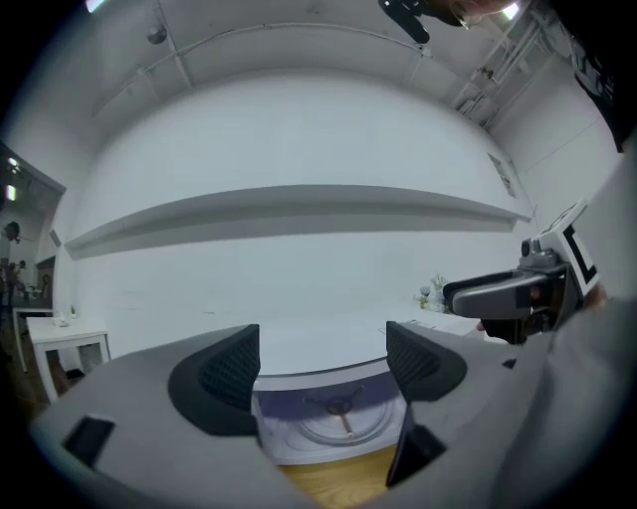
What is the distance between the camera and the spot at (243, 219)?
Approximately 0.671 metres.

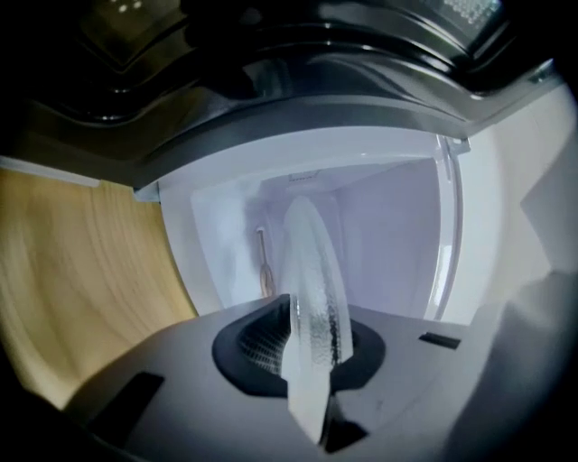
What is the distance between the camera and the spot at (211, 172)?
Approximately 0.072 metres.

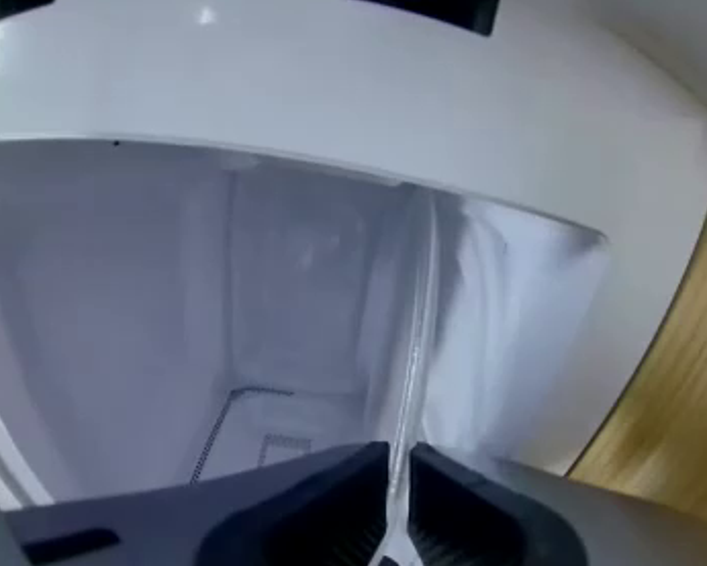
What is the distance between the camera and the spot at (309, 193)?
Approximately 0.282 metres.

